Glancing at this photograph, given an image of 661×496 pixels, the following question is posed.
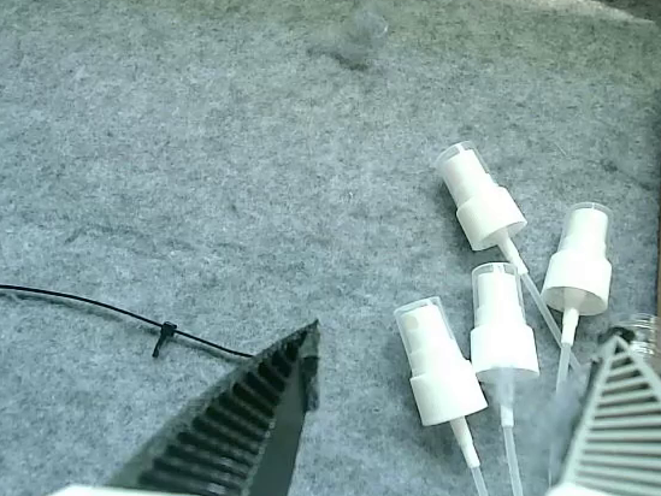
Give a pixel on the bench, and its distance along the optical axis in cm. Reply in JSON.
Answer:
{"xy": [131, 117], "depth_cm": 25.7}

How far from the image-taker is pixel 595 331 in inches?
8.15

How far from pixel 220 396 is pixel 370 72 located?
20.1 centimetres

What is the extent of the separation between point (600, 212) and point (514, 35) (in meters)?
0.112

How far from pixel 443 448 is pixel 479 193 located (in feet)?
0.317

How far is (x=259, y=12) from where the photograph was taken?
0.285m

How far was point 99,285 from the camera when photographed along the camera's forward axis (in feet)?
0.718

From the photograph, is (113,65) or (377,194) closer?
(377,194)

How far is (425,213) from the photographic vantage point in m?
0.231

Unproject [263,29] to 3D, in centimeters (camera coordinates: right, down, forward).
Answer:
(-3.4, -11.1, 28.0)

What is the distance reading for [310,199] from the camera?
23.5 cm

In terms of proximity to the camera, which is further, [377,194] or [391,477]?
[377,194]

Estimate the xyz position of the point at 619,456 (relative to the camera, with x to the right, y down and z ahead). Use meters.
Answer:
(0.045, 0.033, 0.085)

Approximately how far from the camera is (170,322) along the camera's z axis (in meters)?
0.209

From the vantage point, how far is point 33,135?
0.253m

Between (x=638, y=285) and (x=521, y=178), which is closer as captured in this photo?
(x=638, y=285)

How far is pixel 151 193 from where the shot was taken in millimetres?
238

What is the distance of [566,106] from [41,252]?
0.241 meters
